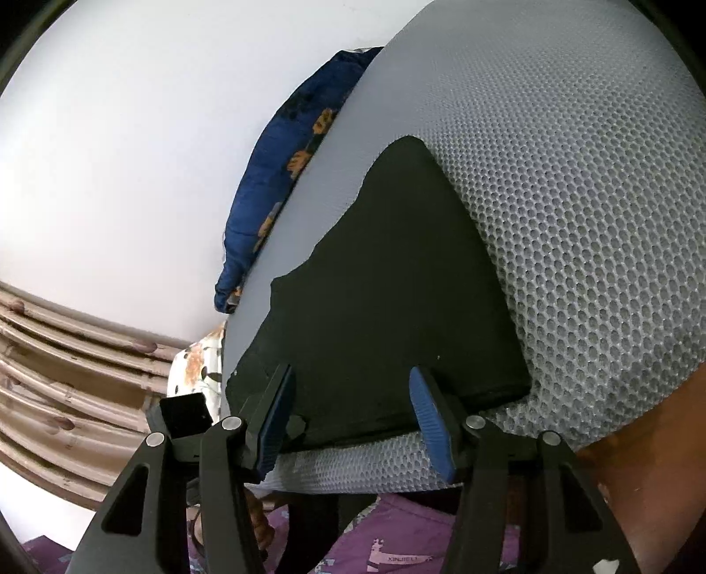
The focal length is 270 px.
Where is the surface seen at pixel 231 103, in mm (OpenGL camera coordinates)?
(-266, 435, -445)

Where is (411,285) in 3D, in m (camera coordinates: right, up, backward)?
(0.033, 0.008, -0.149)

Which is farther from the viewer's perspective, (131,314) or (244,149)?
(131,314)

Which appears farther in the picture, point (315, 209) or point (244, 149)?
point (244, 149)

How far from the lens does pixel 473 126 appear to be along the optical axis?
6.19 inches

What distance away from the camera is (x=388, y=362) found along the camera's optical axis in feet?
0.50

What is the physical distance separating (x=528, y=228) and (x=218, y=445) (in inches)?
6.24

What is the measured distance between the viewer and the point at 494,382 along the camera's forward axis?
10.0 cm

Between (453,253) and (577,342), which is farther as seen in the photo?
(453,253)

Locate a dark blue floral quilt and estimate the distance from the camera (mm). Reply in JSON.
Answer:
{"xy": [286, 176], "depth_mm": 520}

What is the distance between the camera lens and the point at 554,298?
97 mm

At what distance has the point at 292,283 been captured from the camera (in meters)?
0.30

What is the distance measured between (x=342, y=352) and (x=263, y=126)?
1.873ft

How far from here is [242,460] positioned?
0.07 m

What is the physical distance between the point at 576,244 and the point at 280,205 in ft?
1.92

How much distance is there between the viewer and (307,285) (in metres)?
0.27

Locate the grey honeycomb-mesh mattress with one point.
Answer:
(573, 198)

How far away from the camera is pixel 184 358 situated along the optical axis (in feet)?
3.12

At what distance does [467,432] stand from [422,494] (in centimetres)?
11.0
